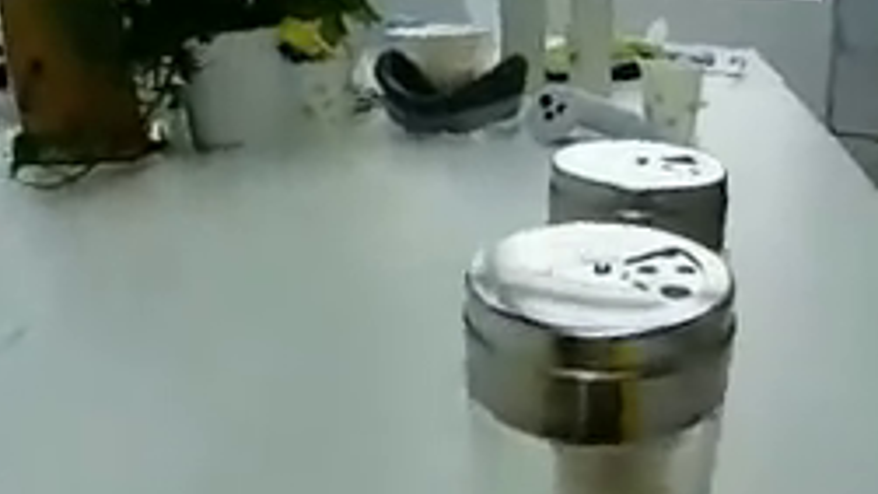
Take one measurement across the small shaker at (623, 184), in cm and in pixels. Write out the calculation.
Physical size ≈ 5.0 cm
Edge pixels: (551, 172), (726, 203)
Size in the image = √((726 - 551)² + (203 - 172)²) = 178 px
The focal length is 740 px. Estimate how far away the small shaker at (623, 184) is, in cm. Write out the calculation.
Distance = focal length × physical size / size in the image = 740 × 5.0 / 178 = 20.8 cm
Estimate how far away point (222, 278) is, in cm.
43.9
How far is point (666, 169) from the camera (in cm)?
20.5
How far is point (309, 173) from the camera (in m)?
0.66
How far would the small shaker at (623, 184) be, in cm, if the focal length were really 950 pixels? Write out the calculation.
Distance = focal length × physical size / size in the image = 950 × 5.0 / 178 = 26.7 cm
